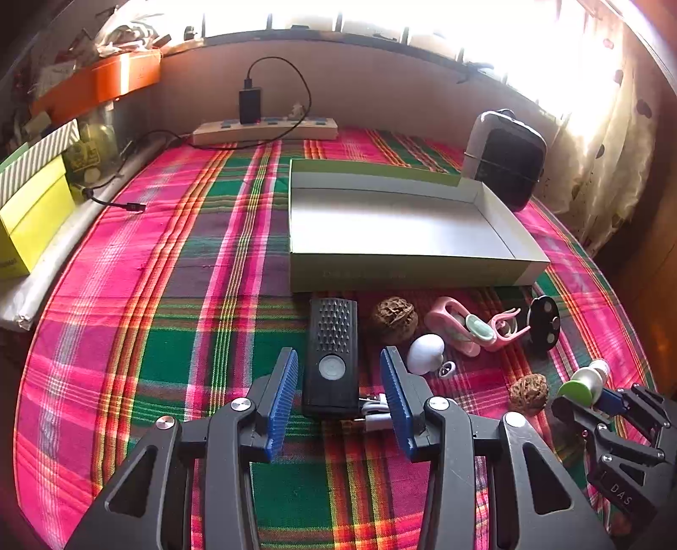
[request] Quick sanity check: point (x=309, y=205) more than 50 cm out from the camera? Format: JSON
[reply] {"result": false}
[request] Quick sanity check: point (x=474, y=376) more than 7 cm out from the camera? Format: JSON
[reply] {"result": true}
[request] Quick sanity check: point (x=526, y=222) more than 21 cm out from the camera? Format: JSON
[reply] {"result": true}
